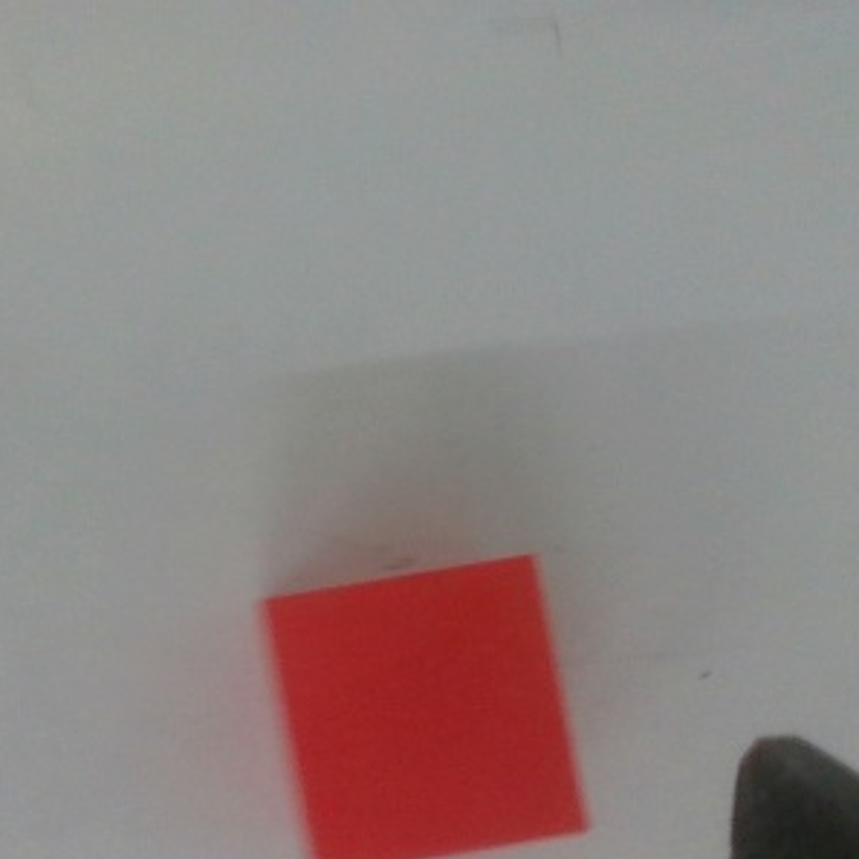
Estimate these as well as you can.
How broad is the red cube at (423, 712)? Approximately 4.9 cm
